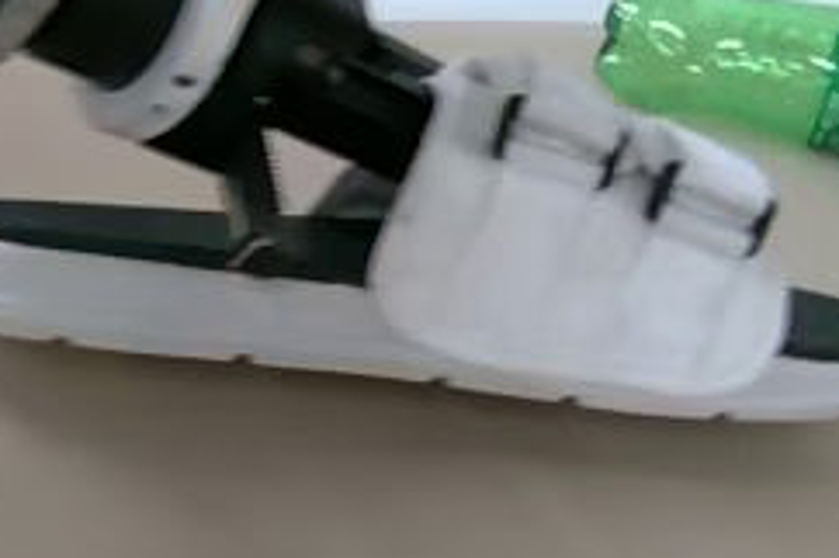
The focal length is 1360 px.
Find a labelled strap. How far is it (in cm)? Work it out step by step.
Pixel: (570, 240)
Edges: (551, 376), (640, 120)
Span in pixels = √((640 − 551)² + (376 − 120)²) = 271 px
Physical span ≈ 6.2 cm
Distance from the camera = focal length × physical span / span in pixels = 1360 × 6.2 / 271 = 31.1 cm
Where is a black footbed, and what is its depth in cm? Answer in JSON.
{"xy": [324, 251], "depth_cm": 32.2}
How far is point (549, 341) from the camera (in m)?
0.317
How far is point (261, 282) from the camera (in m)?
0.321
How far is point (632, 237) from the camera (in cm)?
31.4
